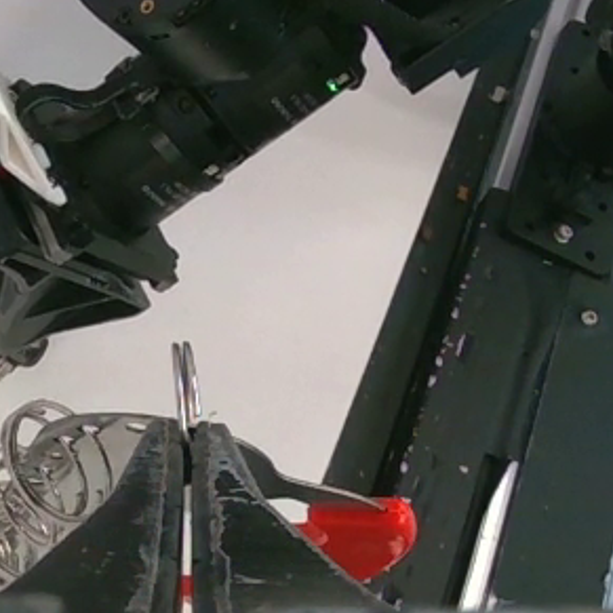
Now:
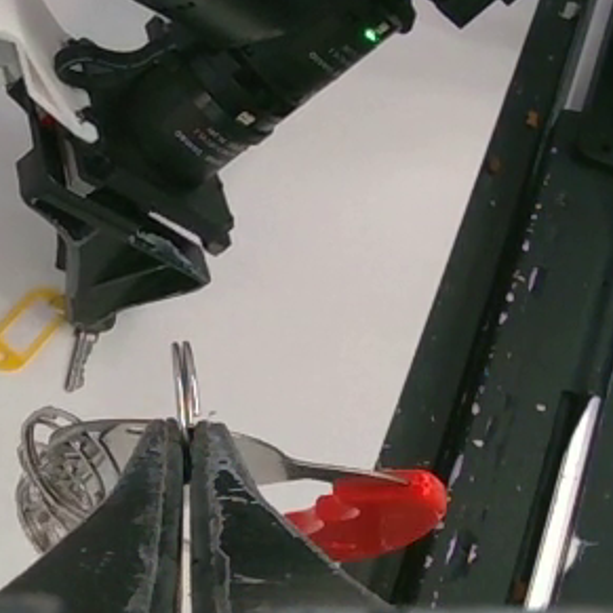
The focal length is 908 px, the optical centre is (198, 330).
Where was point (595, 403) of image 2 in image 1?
[513, 467]
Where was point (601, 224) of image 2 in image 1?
[522, 298]
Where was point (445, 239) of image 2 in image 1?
[380, 301]
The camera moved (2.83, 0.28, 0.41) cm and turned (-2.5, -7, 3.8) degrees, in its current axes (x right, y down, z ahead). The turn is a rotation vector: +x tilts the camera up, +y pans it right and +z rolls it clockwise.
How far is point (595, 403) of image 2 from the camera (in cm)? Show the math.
Same point in image 1: (513, 467)
Lens distortion: small
Corrected for the turn = (513, 467) rotated by (2.5, 7, -3.8) degrees = (649, 407)
Disparity in x = 649 - 595 = 54 px
Pixels from centre = 649 - 198 = 451 px
Depth = (focal length * move right - pixels from centre * move ahead) / disparity = (908 * 2.83 - 451 * 0.41) / 54 = (2569.64 - 184.91) / 54 = 2384.73 / 54 = 44.2 cm
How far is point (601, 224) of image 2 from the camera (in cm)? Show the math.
Same point in image 1: (522, 298)
Lens distortion: small
Corrected for the turn = (522, 298) rotated by (2.5, 7, -3.8) degrees = (650, 229)
Disparity in x = 650 - 601 = 49 px
Pixels from centre = 650 - 198 = 452 px
Depth = (focal length * move right - pixels from centre * move ahead) / disparity = (908 * 2.83 - 452 * 0.41) / 49 = (2569.64 - 185.32) / 49 = 2384.32 / 49 = 48.7 cm
